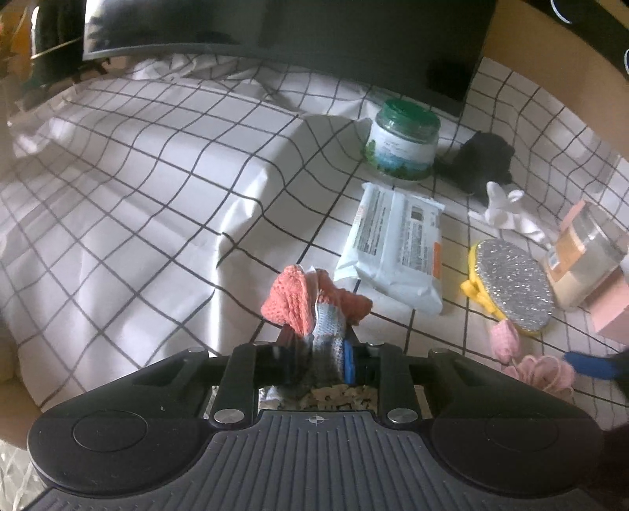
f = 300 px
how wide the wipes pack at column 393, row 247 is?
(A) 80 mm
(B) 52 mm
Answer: A
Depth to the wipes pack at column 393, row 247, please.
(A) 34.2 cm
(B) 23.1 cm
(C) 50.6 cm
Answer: B
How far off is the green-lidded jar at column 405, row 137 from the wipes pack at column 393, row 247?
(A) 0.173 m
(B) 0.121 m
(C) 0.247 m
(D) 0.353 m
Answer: B
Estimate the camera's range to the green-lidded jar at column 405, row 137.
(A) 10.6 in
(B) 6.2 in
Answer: A
